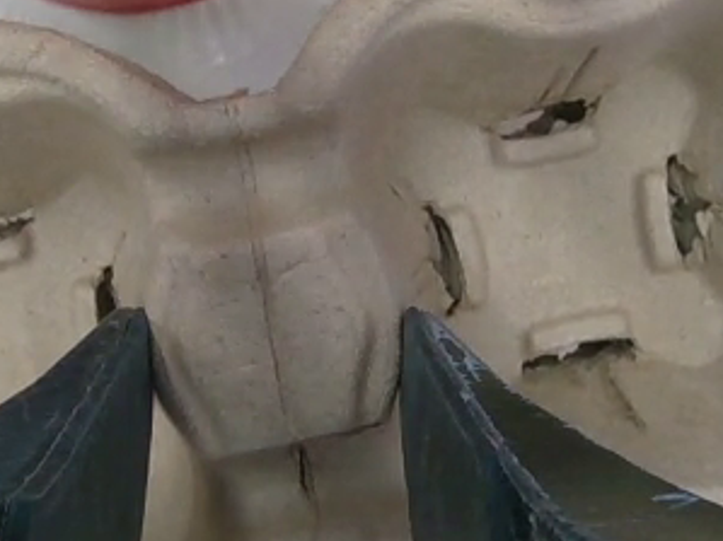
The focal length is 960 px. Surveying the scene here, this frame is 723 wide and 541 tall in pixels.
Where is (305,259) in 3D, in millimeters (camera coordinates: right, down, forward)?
(-8, -2, 137)

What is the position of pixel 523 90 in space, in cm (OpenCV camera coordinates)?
(2.7, -3.1, 16.3)

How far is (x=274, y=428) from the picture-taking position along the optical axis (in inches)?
5.39

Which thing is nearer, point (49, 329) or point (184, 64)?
point (49, 329)

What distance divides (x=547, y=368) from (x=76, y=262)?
0.092 meters

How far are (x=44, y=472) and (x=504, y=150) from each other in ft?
0.381

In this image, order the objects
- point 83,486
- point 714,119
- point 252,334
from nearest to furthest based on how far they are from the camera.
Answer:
point 83,486, point 252,334, point 714,119

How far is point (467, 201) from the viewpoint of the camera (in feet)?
0.582

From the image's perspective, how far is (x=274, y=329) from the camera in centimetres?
13.7

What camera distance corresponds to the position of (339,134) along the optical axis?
139 millimetres

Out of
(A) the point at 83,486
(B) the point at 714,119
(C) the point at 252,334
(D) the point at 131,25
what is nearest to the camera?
(A) the point at 83,486

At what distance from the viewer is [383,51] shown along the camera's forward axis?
137 millimetres

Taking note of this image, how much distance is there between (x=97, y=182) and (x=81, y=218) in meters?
0.014

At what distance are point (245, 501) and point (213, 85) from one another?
118mm

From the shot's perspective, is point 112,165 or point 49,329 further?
point 49,329

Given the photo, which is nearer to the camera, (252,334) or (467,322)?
(252,334)

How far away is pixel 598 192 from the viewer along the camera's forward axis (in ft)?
0.592

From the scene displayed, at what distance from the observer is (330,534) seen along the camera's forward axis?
0.475 feet

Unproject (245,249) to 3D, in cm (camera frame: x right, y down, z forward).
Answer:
(-1.7, -0.3, 13.7)

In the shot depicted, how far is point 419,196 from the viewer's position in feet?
0.572

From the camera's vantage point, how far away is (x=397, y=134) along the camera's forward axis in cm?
16.1

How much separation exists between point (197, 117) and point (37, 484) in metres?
0.068

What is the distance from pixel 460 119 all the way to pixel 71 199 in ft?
0.237
